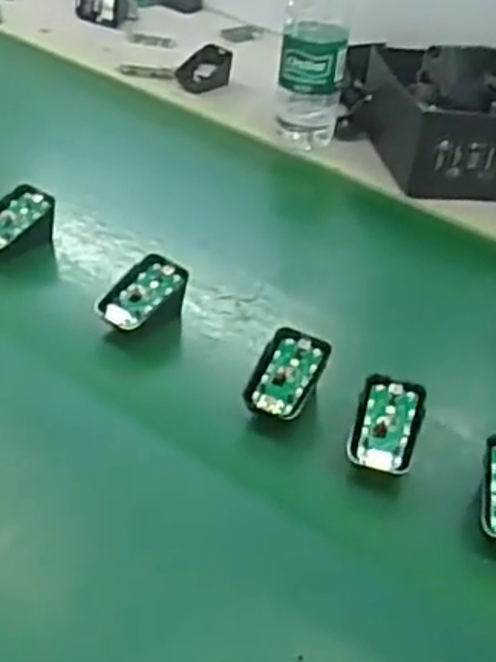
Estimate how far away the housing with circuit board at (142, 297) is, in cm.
65.7
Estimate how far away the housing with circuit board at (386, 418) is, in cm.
56.5
